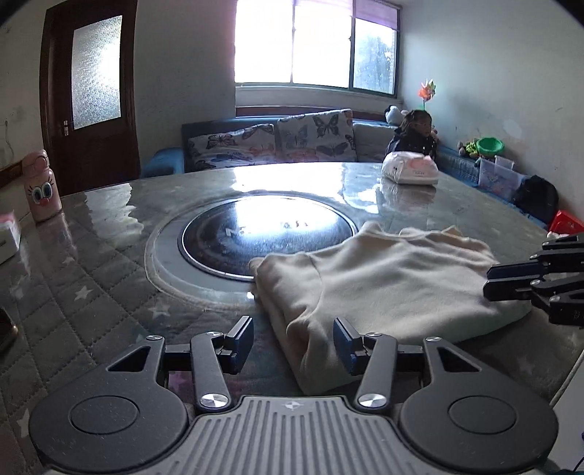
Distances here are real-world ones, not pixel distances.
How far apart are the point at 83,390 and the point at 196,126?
1.986 meters

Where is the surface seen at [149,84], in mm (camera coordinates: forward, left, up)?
(1467, 1043, 1251)

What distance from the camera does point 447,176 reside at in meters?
0.683

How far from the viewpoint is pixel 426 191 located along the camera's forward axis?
1.766ft

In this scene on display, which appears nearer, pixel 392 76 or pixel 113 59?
pixel 113 59

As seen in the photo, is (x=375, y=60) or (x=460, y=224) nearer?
(x=460, y=224)

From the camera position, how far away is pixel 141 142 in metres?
1.661

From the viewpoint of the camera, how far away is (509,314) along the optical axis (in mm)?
191

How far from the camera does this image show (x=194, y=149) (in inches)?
64.41

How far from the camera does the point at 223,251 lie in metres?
0.309

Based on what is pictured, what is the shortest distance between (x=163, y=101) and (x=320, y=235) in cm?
192.1

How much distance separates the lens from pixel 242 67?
2.198m

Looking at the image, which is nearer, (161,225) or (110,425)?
(110,425)

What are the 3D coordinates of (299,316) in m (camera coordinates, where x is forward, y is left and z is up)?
(0.177, -0.004, -0.040)

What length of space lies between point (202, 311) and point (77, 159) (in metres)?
2.400

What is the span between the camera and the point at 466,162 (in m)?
1.911

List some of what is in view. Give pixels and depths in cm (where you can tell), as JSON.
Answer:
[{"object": "table", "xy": [91, 277], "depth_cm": 24.7}, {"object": "cream garment", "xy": [384, 277], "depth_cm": 22.7}, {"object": "dark round inset", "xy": [267, 233], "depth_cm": 35.0}, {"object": "white packet", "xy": [410, 167], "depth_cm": 55.2}, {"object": "sofa", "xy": [278, 140], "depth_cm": 181.0}, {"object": "pink bottle", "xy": [40, 186]}]

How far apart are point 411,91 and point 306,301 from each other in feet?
11.142
